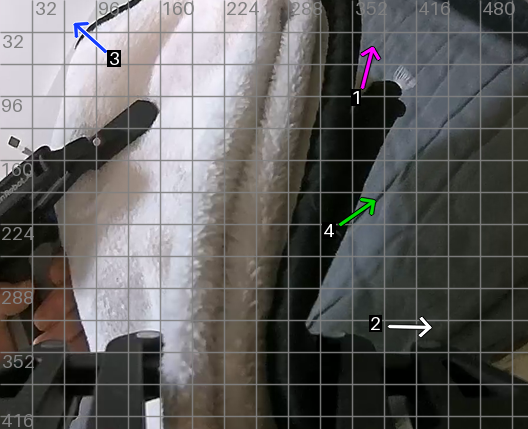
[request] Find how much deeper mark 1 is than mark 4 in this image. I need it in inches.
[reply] 4.7 inches
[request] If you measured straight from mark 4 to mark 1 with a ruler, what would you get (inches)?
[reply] 9.0 inches
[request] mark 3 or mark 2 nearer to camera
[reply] mark 2
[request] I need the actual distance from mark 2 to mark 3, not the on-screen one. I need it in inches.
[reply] 79.0 inches
